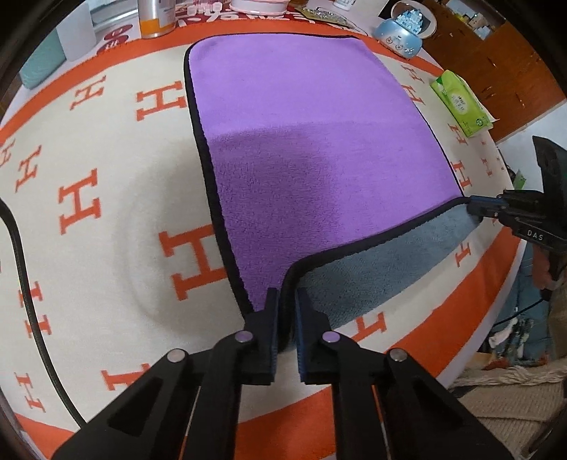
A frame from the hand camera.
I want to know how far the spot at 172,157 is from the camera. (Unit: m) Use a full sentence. From the lens, the spot at 172,157 is about 0.136 meters away.
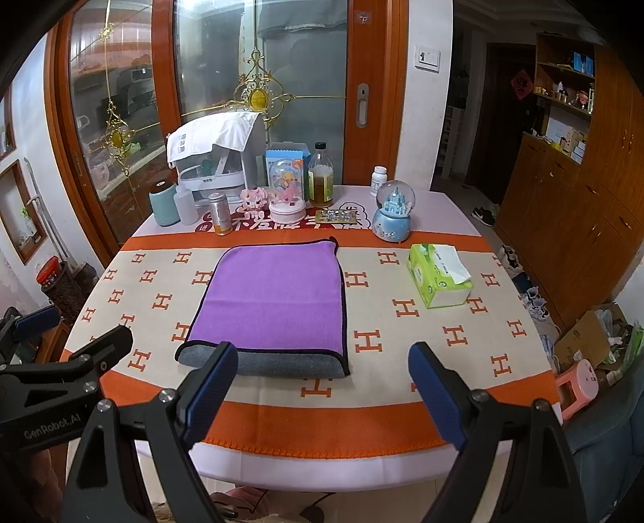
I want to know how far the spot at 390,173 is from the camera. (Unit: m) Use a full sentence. From the lens, the spot at 390,173 is about 0.836 meters away.
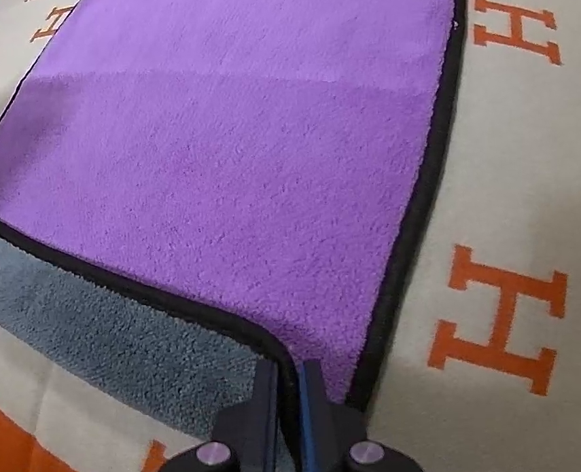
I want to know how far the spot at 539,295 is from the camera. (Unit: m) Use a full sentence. From the lens, the spot at 539,295 is about 0.129 meters away.
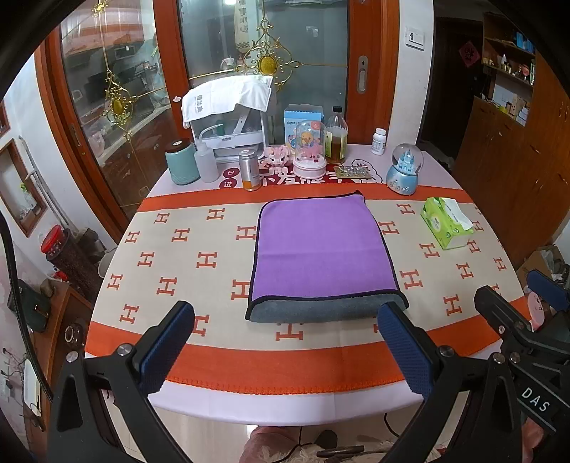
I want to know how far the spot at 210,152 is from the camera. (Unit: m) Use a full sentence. From the lens, the spot at 210,152 is about 0.604 meters away.
